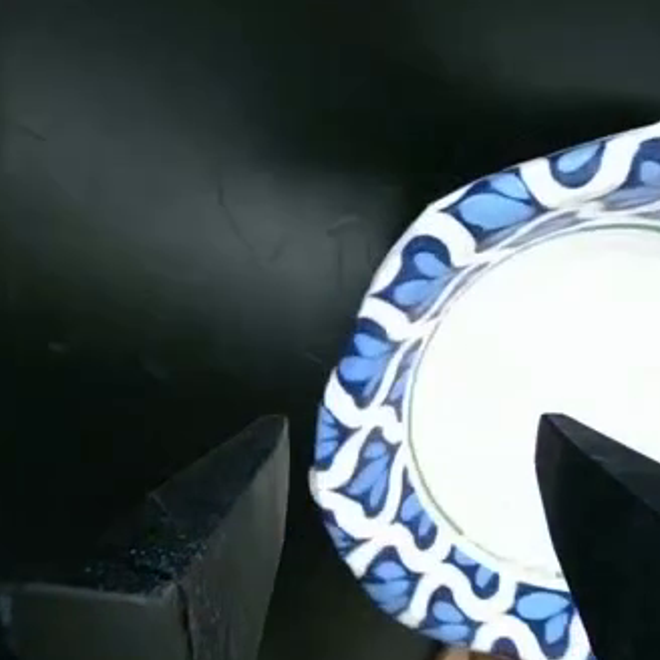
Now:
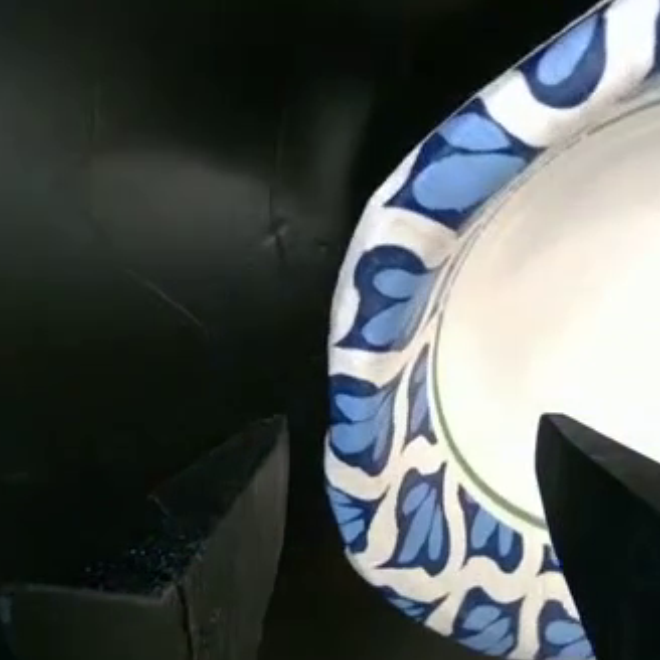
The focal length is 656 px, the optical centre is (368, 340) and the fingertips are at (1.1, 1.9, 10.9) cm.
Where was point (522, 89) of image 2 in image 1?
[545, 169]
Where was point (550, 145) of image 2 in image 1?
[552, 209]
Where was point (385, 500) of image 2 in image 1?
[357, 434]
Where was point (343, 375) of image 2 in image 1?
[368, 318]
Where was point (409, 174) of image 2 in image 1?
[461, 196]
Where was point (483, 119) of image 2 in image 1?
[517, 179]
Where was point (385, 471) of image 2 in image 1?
[366, 411]
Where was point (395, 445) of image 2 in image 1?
[377, 397]
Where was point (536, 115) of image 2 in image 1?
[549, 187]
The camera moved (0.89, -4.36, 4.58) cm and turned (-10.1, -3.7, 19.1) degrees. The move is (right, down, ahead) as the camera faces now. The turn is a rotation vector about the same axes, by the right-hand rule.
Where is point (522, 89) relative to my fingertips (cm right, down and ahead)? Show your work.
Match in image 1: (545, 169)
Lens distortion: small
Without the rotation = (545, 169) rotated by (10.1, 3.7, -19.1) degrees = (513, -26)
Disparity in y = -26 - 89 = -115 px
Pixels from centre = -26 - 340 = -366 px
Depth = (focal length · move down - pixels from centre · move ahead) / disparity = (656 · (-4.36) - (-366) · 4.58) / (-115) = (-2860.16 - (-1676.28)) / (-115) = -1183.88 / (-115) = 10.3 cm
Right of the camera = (x - centre x) · depth / focal length = (522 - 368) · 10.3 / 656 = 2.4 cm
Down from the camera = (y - centre y) · depth / focal length = (89 - 340) · 10.3 / 656 = -3.9 cm
From the fingertips = (right, down, depth) - fingertips = (2.4, -3.9, 10.3) - (1.1, 1.9, 10.9) = (1.3, -5.8, -0.6) cm
Would the fingertips close on that exact spot? no
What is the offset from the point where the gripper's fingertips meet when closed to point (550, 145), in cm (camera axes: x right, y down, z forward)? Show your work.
Match in image 1: (552, 209)
Lens distortion: small
Without the rotation = (552, 209) rotated by (10.1, 3.7, -19.1) degrees = (533, 15)
Disparity in y = 15 - 145 = -130 px
Pixels from centre = 15 - 340 = -325 px
Depth = (focal length · move down - pixels from centre · move ahead) / disparity = (656 · (-4.36) - (-325) · 4.58) / (-130) = (-2860.16 - (-1488.5)) / (-130) = -1371.66 / (-130) = 10.6 cm
Right of the camera = (x - centre x) · depth / focal length = (550 - 368) · 10.6 / 656 = 2.9 cm
Down from the camera = (y - centre y) · depth / focal length = (145 - 340) · 10.6 / 656 = -3.2 cm
From the fingertips = (right, down, depth) - fingertips = (2.9, -3.2, 10.6) - (1.1, 1.9, 10.9) = (1.8, -5.1, -0.3) cm
Would the fingertips close on that exact spot? no
